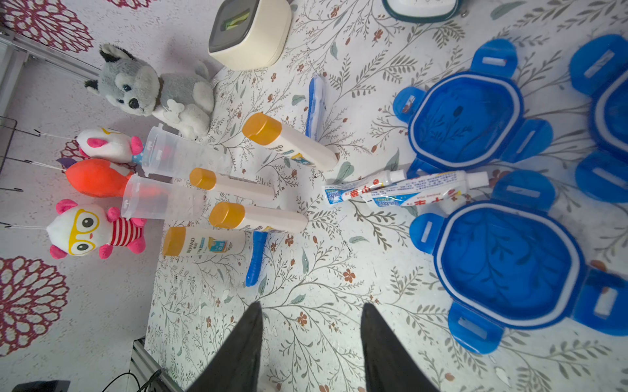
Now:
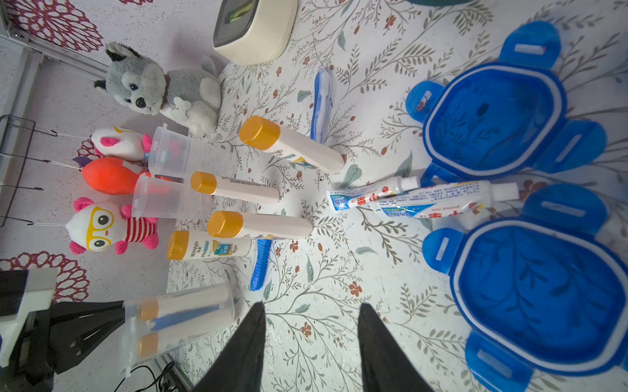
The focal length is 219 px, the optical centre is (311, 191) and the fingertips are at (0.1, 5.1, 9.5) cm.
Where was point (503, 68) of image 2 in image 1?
[474, 76]
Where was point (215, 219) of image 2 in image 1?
[218, 209]
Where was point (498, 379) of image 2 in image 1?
[476, 342]
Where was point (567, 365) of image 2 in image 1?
[530, 321]
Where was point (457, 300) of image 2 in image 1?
[440, 276]
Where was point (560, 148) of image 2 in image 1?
[519, 142]
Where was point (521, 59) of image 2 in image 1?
[488, 69]
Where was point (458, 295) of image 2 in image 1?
[441, 271]
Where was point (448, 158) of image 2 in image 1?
[430, 153]
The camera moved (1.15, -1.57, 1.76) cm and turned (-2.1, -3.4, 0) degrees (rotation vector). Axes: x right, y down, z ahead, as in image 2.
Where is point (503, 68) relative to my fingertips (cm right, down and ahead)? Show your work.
Same point in image 1: (474, 76)
Lens distortion: small
With the camera's turn undone = (474, 76) rotated by (2.1, 3.4, 0) degrees = (499, 60)
Parallax in y = 60 - 68 = -8 px, too small to triangulate
Depth ≈ 16.5 cm
Right of the camera ≈ 14.5 cm
Down from the camera ≈ -8.7 cm
From the fingertips = (right, down, depth) - fingertips = (14.5, -8.7, 16.5) - (0.1, 5.1, 9.5) = (14.4, -13.8, 7.0) cm
Between the fingers? no
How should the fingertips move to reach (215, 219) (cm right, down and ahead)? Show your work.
Same point in image 1: (218, 209)
Lens distortion: small
With the camera's turn undone = (218, 209) rotated by (2.1, 3.4, 0) degrees = (233, 201)
Parallax in x = 233 - 215 = 18 px
Pixels from centre = 233 - 311 = -78 px
Depth = (focal length · move right - pixels from centre · move ahead) / parallax = (219 · 1.15 - (-78) · 1.76) / 18 = (251.85 - (-137.28)) / 18 = 389.13 / 18 = 21.6 cm
Right of the camera ≈ -9.5 cm
Down from the camera ≈ 2.5 cm
From the fingertips = (right, down, depth) - fingertips = (-9.5, 2.5, 21.6) - (0.1, 5.1, 9.5) = (-9.6, -2.6, 12.1) cm
Between the fingers? no
